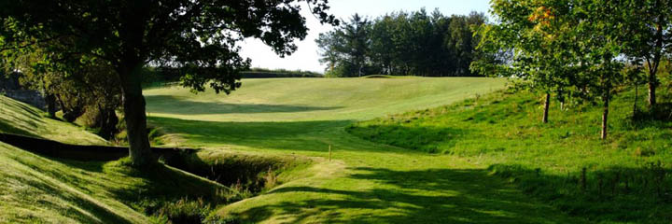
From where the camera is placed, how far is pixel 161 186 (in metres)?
17.2

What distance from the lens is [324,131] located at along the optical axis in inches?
1400

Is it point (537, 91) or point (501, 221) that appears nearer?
point (501, 221)

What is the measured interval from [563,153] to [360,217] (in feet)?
36.5

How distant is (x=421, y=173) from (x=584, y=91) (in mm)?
8002

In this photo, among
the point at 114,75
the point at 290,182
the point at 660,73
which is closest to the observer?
the point at 290,182

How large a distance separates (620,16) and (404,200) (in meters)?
11.8

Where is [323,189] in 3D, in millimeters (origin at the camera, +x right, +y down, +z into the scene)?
(-437, 2670, 15805)

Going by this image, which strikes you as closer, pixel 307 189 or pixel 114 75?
pixel 307 189

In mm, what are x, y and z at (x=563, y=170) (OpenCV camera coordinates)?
(7830, 2010, 15703)

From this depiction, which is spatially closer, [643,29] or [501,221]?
[501,221]

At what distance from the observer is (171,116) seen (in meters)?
55.1

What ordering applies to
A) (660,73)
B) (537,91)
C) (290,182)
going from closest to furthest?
(290,182) → (537,91) → (660,73)

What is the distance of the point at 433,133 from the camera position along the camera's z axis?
28.8m

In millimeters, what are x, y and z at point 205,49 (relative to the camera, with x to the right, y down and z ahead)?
(-5378, -2602, 18828)

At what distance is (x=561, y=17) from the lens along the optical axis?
20641mm

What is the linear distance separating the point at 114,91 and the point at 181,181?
2049cm

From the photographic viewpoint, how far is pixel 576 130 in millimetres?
22922

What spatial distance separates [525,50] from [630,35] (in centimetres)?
538

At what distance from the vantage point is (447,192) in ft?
47.5

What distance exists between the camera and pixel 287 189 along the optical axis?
16156 millimetres

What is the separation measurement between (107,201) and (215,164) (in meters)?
8.51

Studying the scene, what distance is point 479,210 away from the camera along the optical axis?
1212cm
